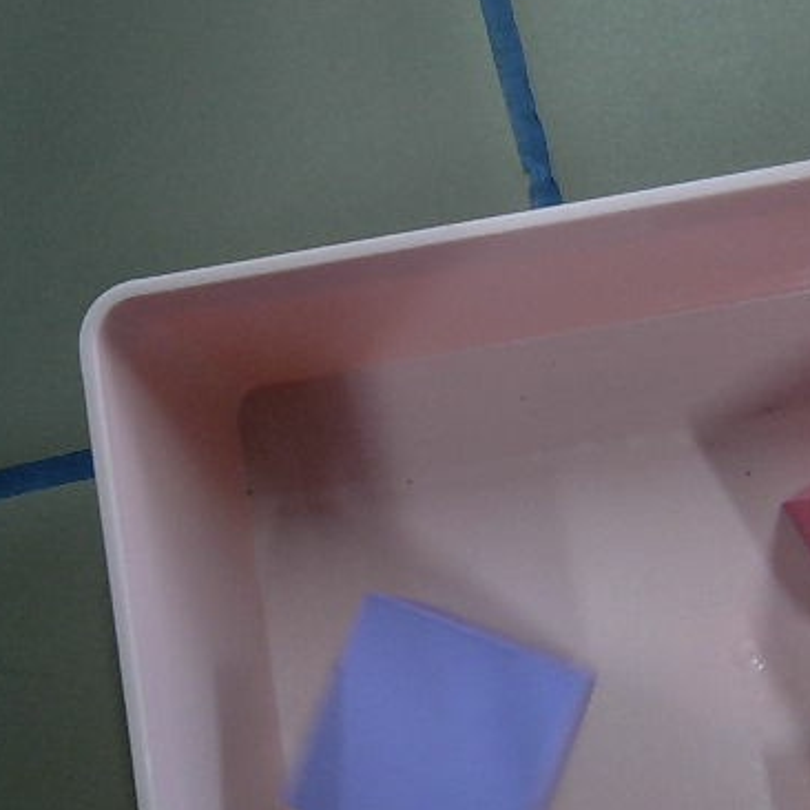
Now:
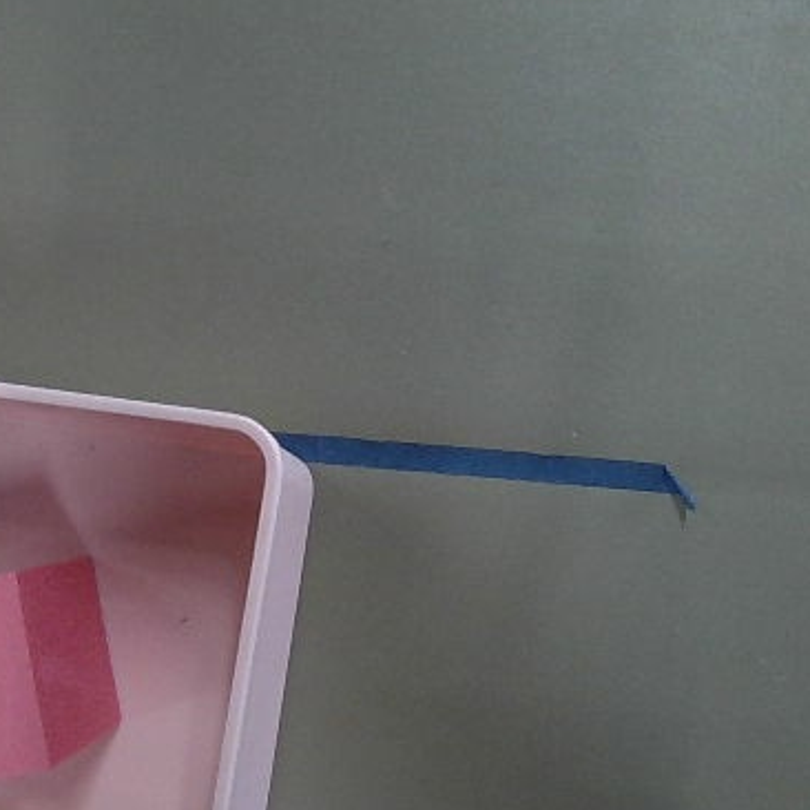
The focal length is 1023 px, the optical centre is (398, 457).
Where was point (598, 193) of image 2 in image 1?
out of view
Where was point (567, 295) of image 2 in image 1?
out of view
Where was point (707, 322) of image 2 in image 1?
out of view
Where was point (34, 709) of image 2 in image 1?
out of view
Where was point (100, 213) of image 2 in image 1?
out of view
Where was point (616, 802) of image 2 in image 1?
out of view
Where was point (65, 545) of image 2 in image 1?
out of view
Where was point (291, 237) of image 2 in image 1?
out of view
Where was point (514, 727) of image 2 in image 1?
out of view
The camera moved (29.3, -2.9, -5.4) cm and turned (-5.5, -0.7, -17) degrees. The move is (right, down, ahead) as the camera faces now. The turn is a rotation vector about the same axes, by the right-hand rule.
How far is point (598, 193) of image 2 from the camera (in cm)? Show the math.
Match in image 1: out of view, so can't triangulate
Depth by eye: about 35.8 cm
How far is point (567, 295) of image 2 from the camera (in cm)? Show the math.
Match in image 1: out of view, so can't triangulate
Depth by eye: about 35.9 cm
